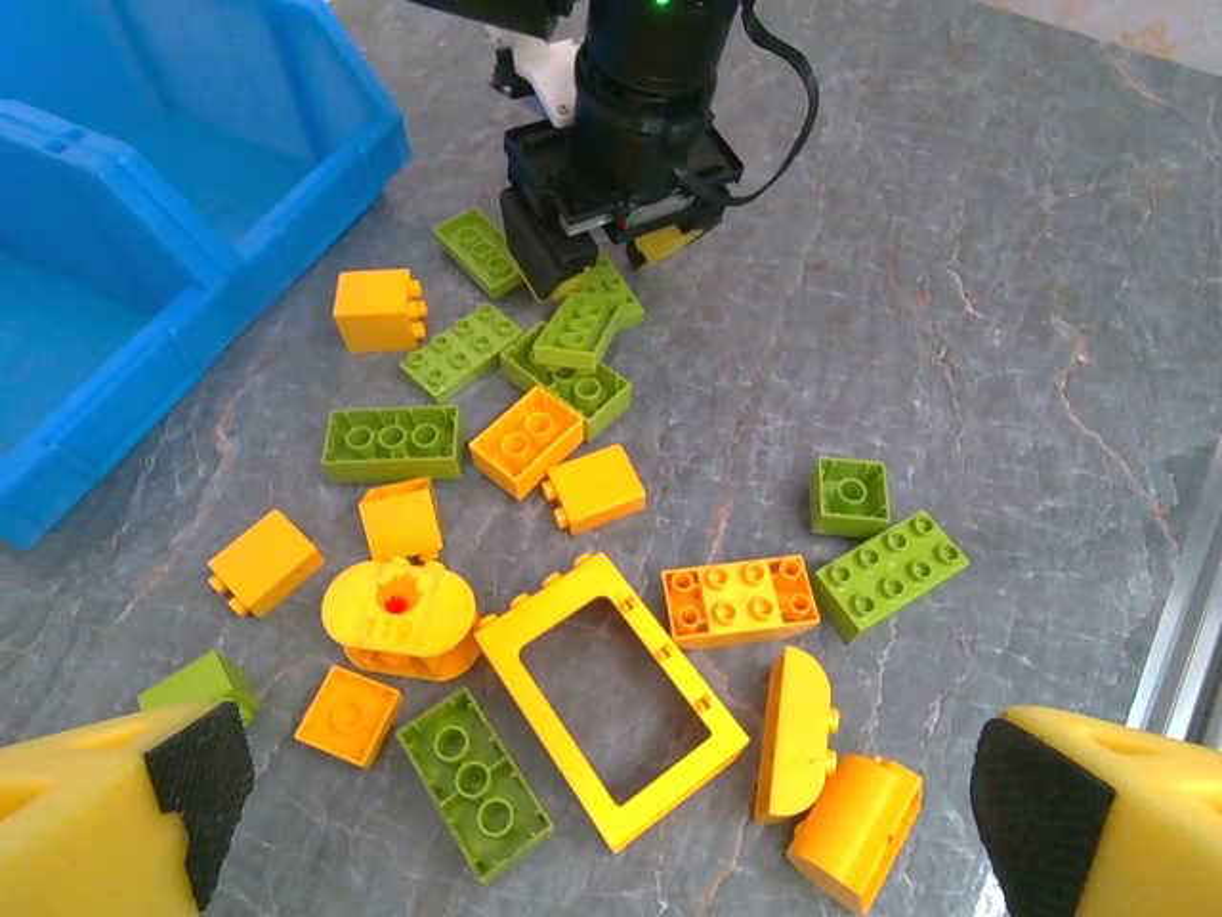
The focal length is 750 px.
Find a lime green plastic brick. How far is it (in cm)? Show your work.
Location: (485, 801)
Opposite edges: (427, 712), (520, 858)
Span in the image = √((520 - 427)² + (858 - 712)²) = 173 px
True span ≈ 6.5 cm
Depth = focal length × true span / span in the image = 750 × 6.5 / 173 = 28.2 cm
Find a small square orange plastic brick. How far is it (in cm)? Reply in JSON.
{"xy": [354, 707], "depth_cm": 30.6}
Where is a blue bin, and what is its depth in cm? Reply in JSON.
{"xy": [193, 144], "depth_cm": 51.2}
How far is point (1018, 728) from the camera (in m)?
0.084
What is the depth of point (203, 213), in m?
0.476
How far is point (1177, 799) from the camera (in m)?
0.067
